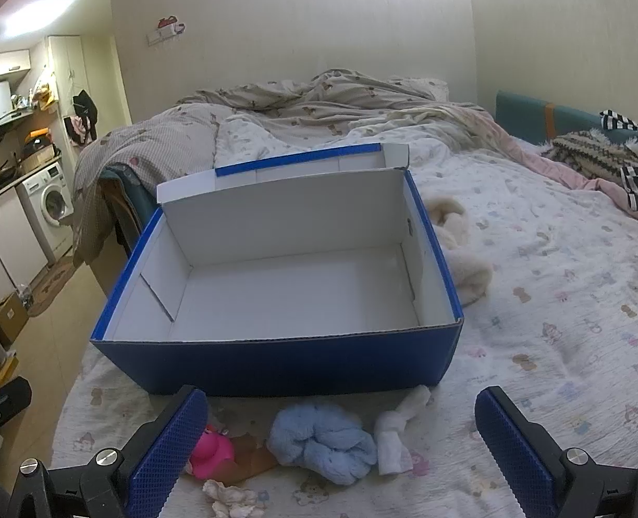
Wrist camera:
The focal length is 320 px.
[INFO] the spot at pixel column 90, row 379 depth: 13.3 inches
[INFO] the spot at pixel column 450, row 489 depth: 7.5 inches
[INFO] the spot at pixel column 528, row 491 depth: 2.1 inches
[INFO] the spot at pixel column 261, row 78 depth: 60.8 inches
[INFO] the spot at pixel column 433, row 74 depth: 61.2 inches
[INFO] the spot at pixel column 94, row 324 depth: 50.0 inches
